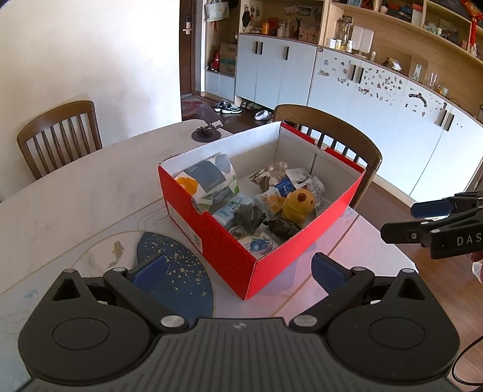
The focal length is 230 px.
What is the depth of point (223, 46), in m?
2.287
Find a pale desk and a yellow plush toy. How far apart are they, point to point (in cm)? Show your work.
Pale desk: pixel (75, 193), depth ~ 40.9 cm
Yellow plush toy: pixel (297, 205), depth ~ 34.3 cm
Offset in the image plane ~ 45.6 cm
Depth offset = 40.9 - 34.3 = 6.6 cm
Straight-line distance = sqrt(offset in the image plane**2 + depth offset**2) = sqrt(45.6**2 + 6.6**2) = 46.1 cm
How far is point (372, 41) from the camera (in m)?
1.360
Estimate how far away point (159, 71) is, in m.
1.088
